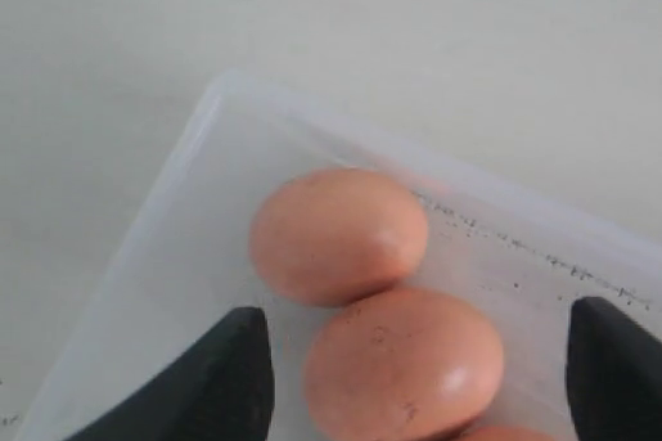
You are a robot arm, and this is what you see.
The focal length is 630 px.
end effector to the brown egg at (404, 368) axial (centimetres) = 3.1
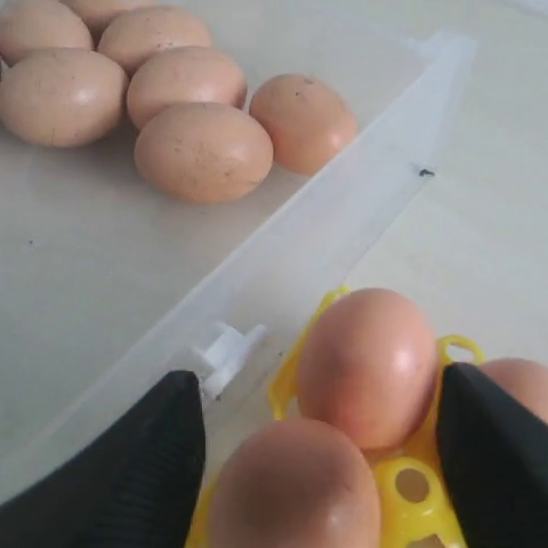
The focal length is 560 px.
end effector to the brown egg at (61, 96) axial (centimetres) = 15.2
